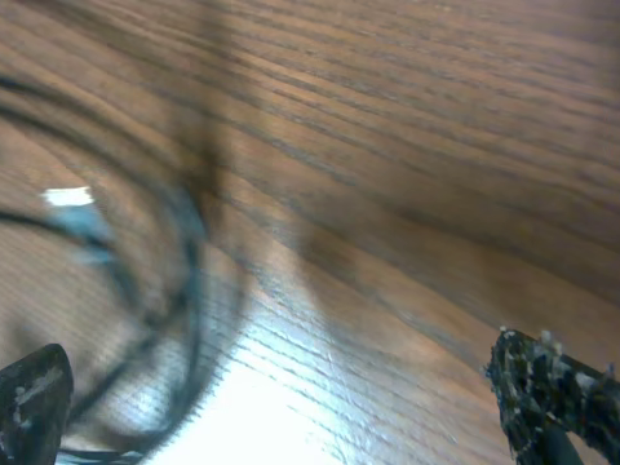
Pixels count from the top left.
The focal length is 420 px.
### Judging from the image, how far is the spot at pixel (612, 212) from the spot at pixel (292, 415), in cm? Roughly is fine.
Just about 13 cm.

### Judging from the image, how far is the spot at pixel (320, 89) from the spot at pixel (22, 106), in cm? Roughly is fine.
Just about 16 cm.

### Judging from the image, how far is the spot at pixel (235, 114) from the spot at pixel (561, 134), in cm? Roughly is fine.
Just about 12 cm.

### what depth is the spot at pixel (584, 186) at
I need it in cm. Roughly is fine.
About 15 cm.

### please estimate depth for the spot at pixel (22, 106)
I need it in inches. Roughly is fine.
About 8 in from the camera.

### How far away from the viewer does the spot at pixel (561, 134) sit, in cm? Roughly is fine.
15 cm or so.

